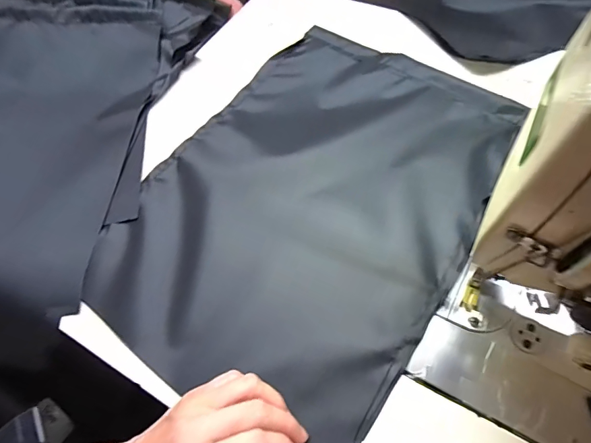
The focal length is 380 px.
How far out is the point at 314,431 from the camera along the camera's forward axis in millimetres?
276

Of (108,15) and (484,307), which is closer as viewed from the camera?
(484,307)

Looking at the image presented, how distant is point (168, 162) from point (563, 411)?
0.420 metres

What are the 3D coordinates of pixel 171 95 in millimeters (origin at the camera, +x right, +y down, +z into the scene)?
(-155, -158, 478)

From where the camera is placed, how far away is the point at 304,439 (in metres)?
0.267

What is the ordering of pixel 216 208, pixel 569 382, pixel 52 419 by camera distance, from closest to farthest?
pixel 52 419 < pixel 569 382 < pixel 216 208

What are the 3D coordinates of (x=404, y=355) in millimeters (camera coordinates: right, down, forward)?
(87, 106, 298)

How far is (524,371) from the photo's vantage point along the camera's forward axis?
0.284 m

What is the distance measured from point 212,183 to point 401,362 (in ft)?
0.807

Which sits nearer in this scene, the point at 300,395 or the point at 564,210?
the point at 564,210

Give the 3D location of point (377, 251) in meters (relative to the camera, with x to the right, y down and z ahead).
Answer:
(0.074, 0.027, 0.338)

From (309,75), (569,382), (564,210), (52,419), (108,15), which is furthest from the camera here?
(108,15)

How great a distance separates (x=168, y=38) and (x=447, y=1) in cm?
47.6

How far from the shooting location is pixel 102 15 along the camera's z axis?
1.722 feet

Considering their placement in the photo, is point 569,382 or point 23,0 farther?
point 23,0

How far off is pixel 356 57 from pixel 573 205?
0.373m

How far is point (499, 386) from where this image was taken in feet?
0.929

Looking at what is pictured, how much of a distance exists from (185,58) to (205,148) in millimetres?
158

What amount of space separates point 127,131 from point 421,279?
1.181 ft

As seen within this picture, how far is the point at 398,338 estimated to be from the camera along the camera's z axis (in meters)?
0.302

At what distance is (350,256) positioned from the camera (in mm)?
336

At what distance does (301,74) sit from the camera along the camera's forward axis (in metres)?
0.459

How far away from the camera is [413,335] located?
0.303 metres
